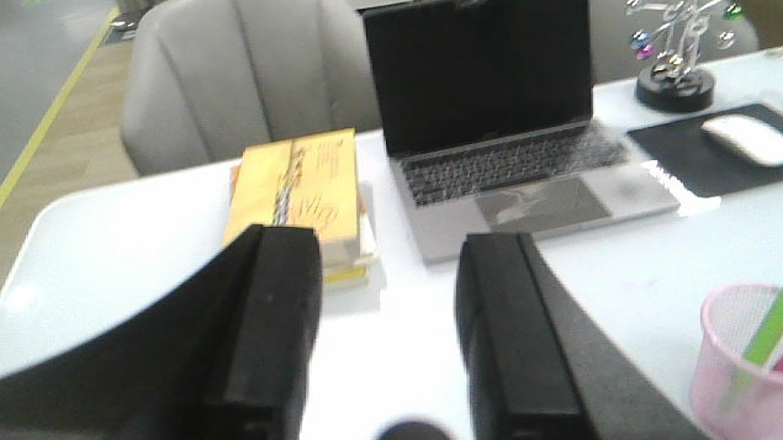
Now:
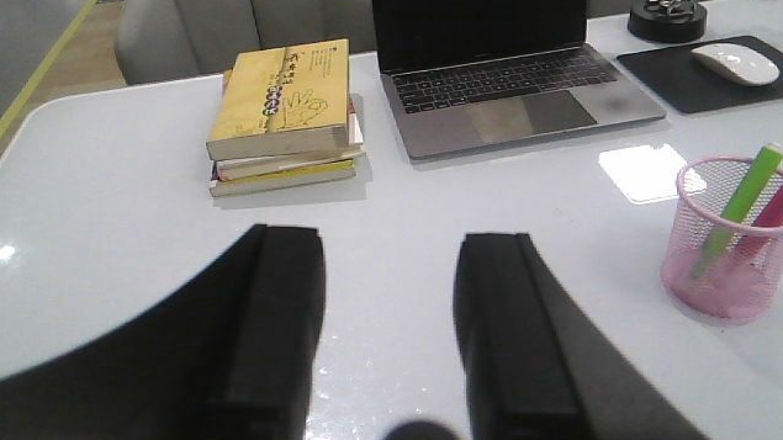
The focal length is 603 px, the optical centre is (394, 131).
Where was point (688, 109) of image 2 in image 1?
[703, 192]
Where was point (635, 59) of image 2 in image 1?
[645, 135]
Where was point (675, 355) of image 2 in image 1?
out of view
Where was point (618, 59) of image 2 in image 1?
[628, 135]
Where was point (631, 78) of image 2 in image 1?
[643, 158]
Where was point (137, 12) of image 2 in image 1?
[142, 96]
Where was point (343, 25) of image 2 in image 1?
[347, 93]
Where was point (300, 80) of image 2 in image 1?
[308, 182]
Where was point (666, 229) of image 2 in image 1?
[690, 344]
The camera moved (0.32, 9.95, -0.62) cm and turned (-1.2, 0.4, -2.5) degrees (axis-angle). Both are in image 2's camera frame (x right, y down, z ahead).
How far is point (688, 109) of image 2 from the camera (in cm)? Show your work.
In image 1: (703, 192)
Lens distortion: small
Without the rotation = (703, 192) rotated by (1.2, -0.4, 2.5) degrees = (694, 192)
Shift in y = 192 - 109 = 83 px
Pixels from centre = 192 - 131 = 61 px
Depth = (focal length × move down - pixels from centre × move ahead) / shift = (603 × 9.95 - 61 × (-0.62)) / 83 = (5999.85 - (-37.82)) / 83 = 6037.67 / 83 = 72.7 cm
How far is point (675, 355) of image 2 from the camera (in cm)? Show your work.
In image 1: out of view, so can't triangulate
Depth ≈ 44.4 cm
